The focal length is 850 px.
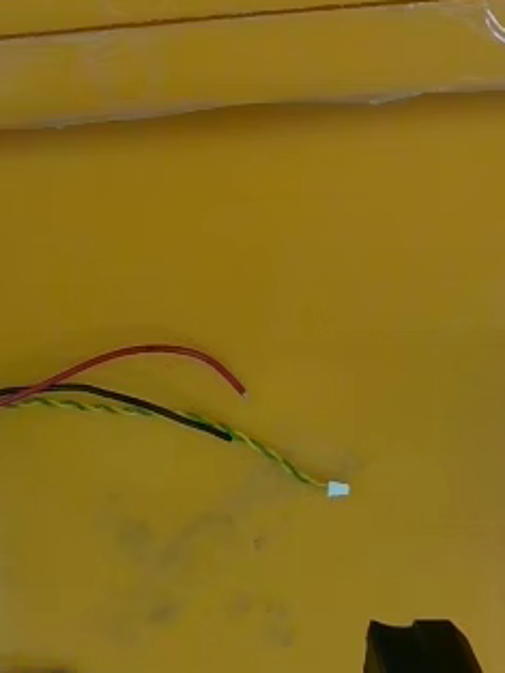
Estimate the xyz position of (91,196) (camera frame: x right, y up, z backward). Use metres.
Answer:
(-0.042, 0.036, -0.215)

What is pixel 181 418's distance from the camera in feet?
0.779

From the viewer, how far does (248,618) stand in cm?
27.0

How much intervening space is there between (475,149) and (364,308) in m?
0.050

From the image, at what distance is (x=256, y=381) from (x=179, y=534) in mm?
54

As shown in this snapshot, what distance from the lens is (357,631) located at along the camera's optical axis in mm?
274

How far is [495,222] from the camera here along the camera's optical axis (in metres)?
0.224

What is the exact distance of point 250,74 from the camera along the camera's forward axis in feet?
0.471

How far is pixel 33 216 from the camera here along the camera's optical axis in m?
0.216

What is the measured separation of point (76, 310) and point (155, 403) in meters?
0.035

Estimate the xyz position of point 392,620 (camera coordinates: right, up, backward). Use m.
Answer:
(0.042, -0.085, -0.273)

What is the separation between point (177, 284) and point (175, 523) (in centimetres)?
7.4

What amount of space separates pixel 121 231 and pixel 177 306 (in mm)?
26

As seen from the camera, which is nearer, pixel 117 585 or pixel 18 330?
pixel 18 330

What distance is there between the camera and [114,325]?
230 millimetres

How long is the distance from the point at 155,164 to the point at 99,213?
0.020m

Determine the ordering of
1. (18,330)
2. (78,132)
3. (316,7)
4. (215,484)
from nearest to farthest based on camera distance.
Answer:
(316,7)
(78,132)
(18,330)
(215,484)

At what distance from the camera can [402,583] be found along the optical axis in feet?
0.879

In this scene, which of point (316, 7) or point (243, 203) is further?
point (243, 203)

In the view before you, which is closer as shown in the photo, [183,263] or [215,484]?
[183,263]

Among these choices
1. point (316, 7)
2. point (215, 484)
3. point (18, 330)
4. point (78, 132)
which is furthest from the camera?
point (215, 484)

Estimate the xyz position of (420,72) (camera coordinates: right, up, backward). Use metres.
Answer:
(0.029, 0.046, -0.145)

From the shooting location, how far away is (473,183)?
220mm
